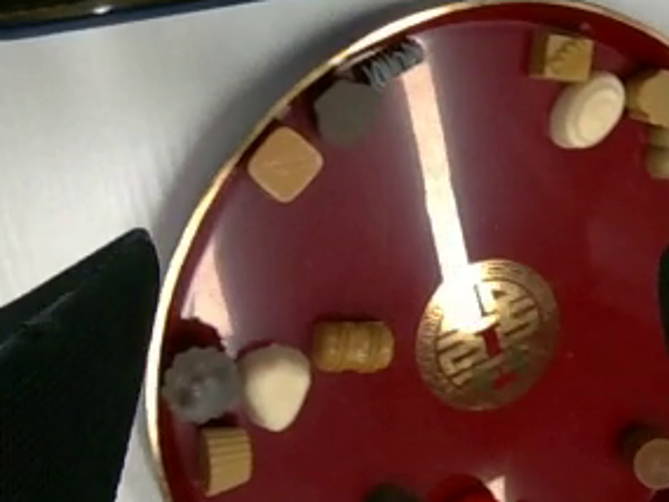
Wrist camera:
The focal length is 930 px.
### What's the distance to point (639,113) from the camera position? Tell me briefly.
Roughly 396 mm.

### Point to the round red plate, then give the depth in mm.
(613,275), 429 mm

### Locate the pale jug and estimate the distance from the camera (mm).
I can't tell, because I don't see any pale jug.

